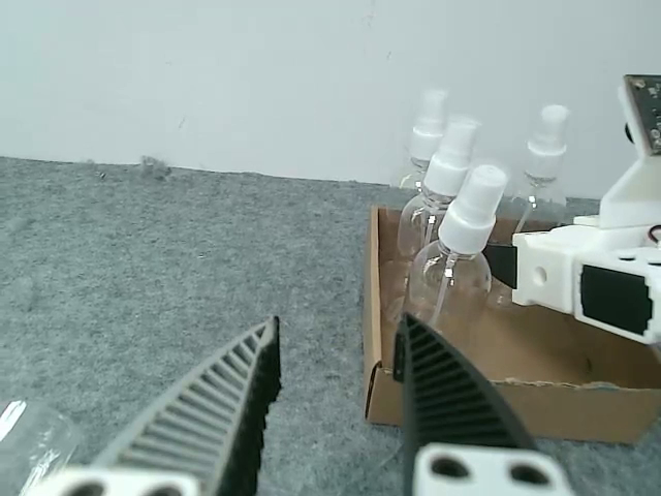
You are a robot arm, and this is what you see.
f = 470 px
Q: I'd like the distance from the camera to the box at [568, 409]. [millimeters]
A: It's roughly 262mm from the lens.
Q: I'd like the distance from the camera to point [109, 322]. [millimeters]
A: It's roughly 346mm from the lens.
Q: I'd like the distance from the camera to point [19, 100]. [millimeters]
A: It's roughly 516mm from the lens.
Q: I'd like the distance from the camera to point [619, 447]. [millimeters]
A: It's roughly 279mm from the lens.
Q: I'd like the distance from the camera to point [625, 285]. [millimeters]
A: It's roughly 202mm from the lens.
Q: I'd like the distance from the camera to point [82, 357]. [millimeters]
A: It's roughly 318mm from the lens.
